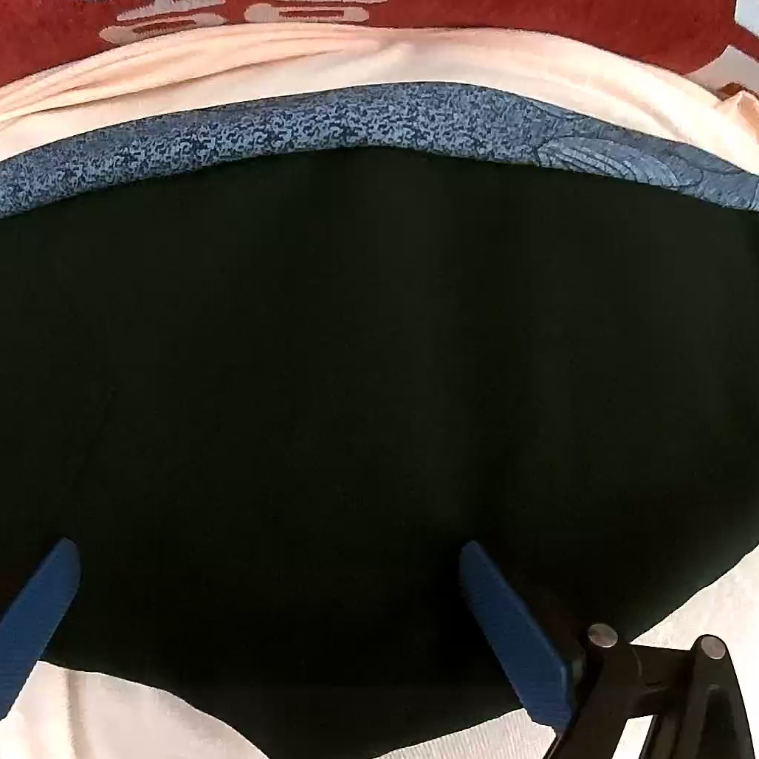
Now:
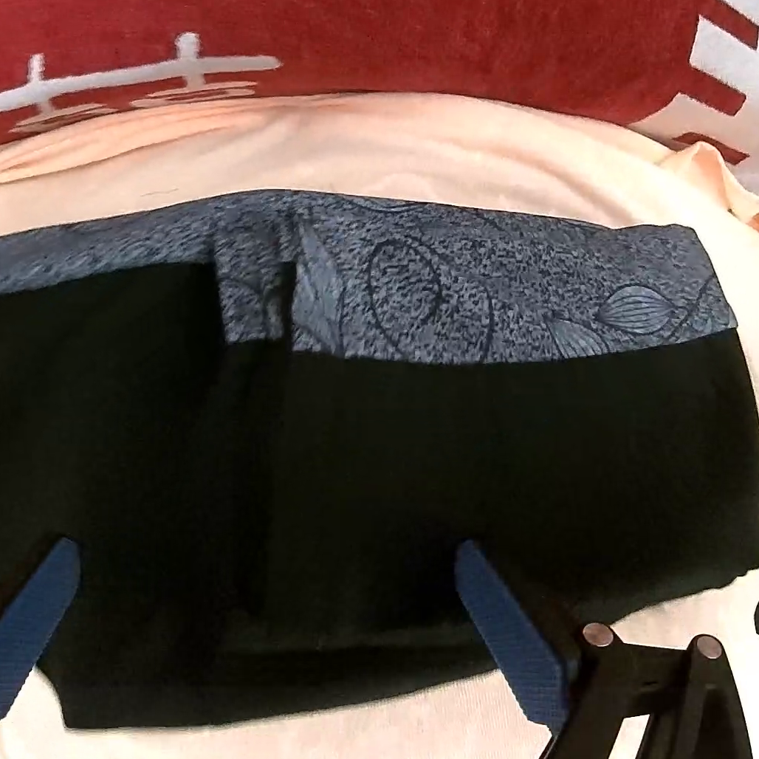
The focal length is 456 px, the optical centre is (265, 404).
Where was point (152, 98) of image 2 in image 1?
[276, 5]
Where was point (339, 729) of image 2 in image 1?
hidden
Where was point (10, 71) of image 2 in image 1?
out of view
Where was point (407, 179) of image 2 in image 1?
hidden
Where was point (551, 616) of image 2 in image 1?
on the gripper
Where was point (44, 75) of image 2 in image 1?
out of view
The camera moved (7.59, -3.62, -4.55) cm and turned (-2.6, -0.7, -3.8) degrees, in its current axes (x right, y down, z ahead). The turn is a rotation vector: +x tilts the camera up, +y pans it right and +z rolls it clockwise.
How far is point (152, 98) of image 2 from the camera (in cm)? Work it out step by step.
Match in image 1: (276, 5)
Lens distortion: too large to triangulate
Estimated depth ≈ 18.7 cm
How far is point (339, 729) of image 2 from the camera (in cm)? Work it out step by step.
Match in image 1: hidden, so can't triangulate
Estimated depth ≈ 15.5 cm
